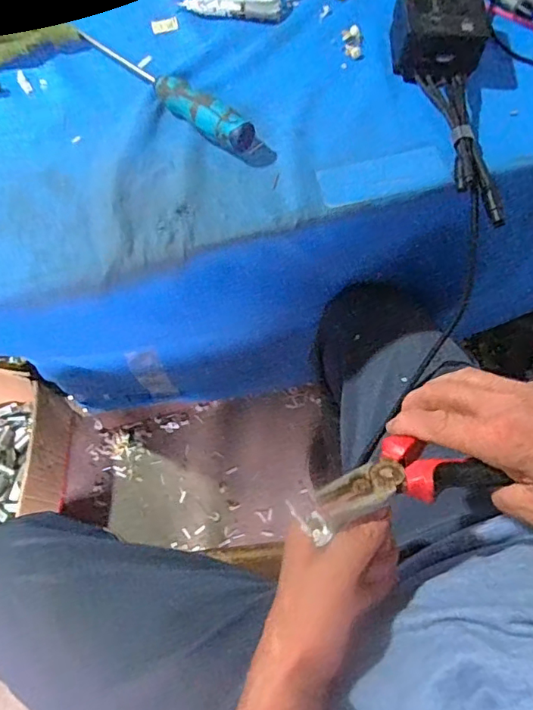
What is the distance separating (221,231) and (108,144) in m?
0.139

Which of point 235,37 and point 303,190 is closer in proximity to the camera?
point 303,190

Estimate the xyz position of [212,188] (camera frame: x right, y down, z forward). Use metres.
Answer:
(-0.046, -0.141, 0.430)

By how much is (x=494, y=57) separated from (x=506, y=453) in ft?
1.334

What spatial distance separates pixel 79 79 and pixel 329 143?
245mm

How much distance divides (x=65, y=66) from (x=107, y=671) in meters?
0.527

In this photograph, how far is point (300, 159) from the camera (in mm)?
445

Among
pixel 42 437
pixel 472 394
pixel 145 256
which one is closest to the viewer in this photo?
pixel 472 394

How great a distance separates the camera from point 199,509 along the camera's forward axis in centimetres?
93.7

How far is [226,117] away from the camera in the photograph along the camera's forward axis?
0.424 m

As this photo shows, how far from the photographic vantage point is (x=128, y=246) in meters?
0.408

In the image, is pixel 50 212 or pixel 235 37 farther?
pixel 235 37

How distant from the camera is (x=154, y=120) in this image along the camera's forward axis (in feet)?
1.505

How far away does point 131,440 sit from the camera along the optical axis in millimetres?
995

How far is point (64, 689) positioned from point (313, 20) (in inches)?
25.13

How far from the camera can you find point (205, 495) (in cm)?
94.6

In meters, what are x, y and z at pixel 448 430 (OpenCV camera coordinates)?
(0.109, 0.045, 0.304)

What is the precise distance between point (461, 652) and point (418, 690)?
0.101 ft

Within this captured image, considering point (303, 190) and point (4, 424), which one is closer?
point (303, 190)

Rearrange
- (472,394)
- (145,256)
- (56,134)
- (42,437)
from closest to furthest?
(472,394)
(145,256)
(56,134)
(42,437)

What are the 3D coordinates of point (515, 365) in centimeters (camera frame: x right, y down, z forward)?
(49.2, 2.0, 100.3)

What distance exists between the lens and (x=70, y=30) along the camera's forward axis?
488 mm

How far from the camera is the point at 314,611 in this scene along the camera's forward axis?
0.291 m
